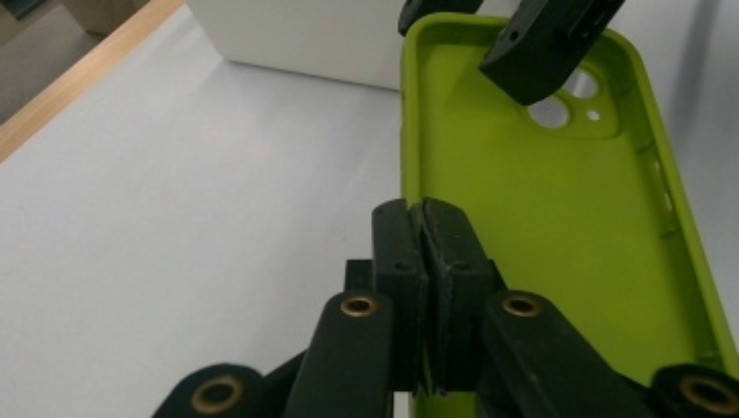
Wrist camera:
So how far away from us is the case at (551, 234) in this picture, in centimetres? Leave out the unit. 10.3
Is the spot at (526, 3) less than 6 cm out from the lens? True or false? false
what depth is the spot at (565, 70) at
Measure in centimetres. Leave out the unit. 12.3
Tell me: the spot at (699, 74) or the spot at (524, 145), which is nearer the camera? spot at (524, 145)
